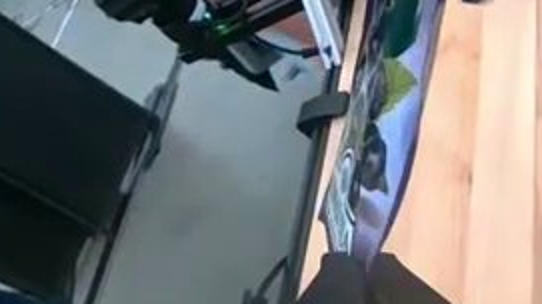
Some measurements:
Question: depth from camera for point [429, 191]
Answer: approximately 48.4cm

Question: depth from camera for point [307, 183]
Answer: approximately 58.7cm

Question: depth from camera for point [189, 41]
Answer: approximately 86.1cm

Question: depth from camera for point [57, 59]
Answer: approximately 247.2cm

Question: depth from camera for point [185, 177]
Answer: approximately 239.2cm

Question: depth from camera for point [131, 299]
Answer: approximately 220.8cm

